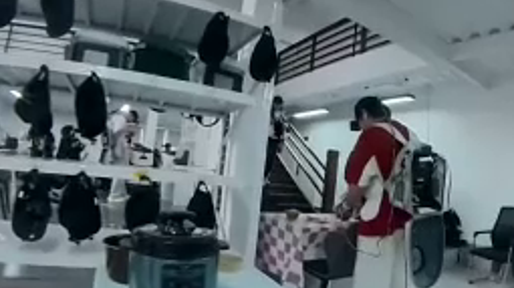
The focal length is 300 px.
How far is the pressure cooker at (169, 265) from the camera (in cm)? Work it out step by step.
Real size ~ 22.8 cm
Edges: (129, 263), (216, 269)
Size in pixels = sqrt((216 - 129)**2 + (269 - 263)**2) = 87 px
Depth = focal length * real size / size in pixels = 300 * 22.8 / 87 = 78.6 cm
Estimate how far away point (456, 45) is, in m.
3.248
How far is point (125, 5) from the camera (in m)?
1.345
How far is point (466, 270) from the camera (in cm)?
392.5
